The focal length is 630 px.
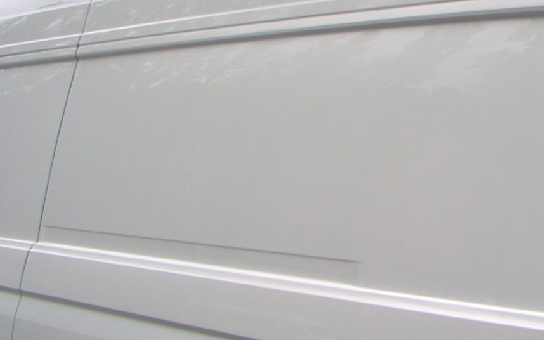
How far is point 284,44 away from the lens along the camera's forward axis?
1.80m

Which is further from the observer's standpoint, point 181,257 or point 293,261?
point 181,257

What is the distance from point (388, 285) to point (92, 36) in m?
1.64

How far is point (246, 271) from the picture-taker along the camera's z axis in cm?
171

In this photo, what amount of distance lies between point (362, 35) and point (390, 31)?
10 centimetres

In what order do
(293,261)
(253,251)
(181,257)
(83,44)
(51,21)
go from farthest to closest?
1. (51,21)
2. (83,44)
3. (181,257)
4. (253,251)
5. (293,261)

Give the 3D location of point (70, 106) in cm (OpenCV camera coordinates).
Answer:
(-74, -21, 262)

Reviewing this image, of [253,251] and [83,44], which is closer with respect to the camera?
[253,251]

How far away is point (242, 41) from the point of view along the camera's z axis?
6.55 feet

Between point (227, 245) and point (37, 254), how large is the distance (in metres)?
1.05

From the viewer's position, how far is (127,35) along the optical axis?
8.18ft

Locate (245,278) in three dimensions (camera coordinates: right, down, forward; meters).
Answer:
(-0.07, 0.31, 1.87)

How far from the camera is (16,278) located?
2.54 metres

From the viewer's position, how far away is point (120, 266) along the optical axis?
7.21 feet

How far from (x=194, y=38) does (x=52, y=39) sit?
88 cm

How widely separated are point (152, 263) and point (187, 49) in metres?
0.70

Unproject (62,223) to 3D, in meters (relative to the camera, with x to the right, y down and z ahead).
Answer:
(-0.75, 0.20, 2.50)

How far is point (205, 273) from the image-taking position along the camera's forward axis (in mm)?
1778

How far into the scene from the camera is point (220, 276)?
192cm

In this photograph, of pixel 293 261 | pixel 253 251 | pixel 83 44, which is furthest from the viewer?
pixel 83 44

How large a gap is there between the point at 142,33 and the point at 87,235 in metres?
0.72

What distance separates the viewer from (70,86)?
8.86 feet

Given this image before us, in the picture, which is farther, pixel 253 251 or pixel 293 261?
pixel 253 251
